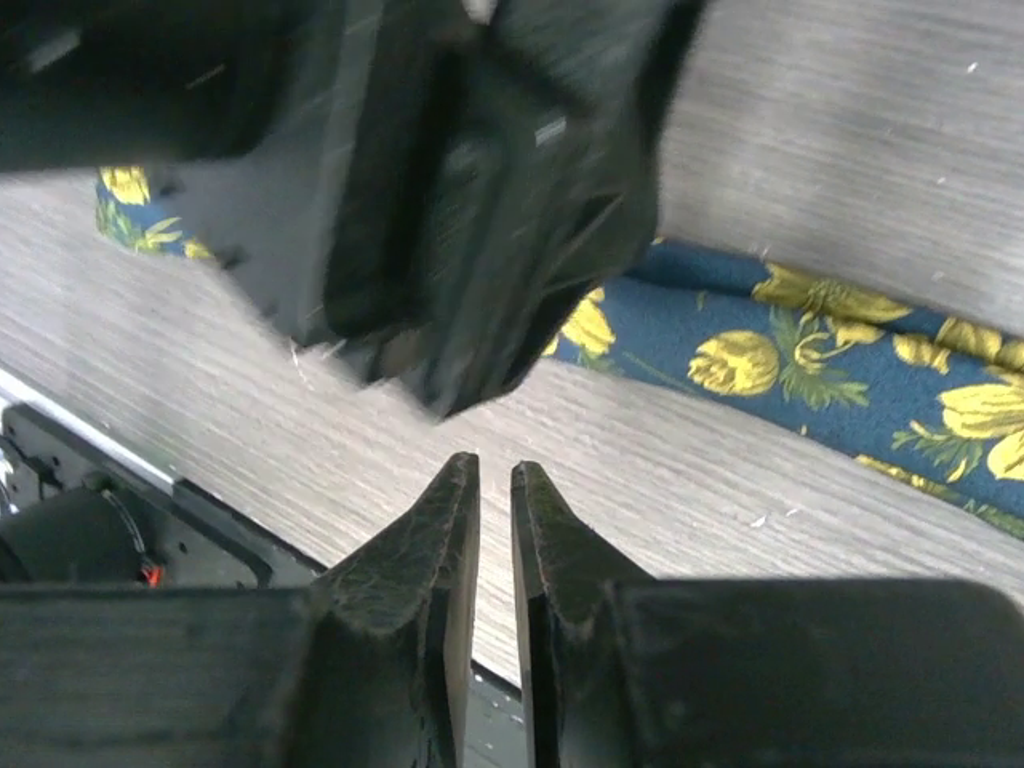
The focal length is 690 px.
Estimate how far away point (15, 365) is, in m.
0.39
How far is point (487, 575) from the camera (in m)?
0.27
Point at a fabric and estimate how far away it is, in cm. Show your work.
Pixel: (1007, 428)
Opposite edges: (878, 469), (943, 316)
Span in the image = √((943 − 878)² + (469 − 316)²) = 166 px
Actual span ≈ 4.4 cm
Distance = focal length × actual span ÷ span in the image = 690 × 4.4 ÷ 166 = 18.3 cm
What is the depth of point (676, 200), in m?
0.20
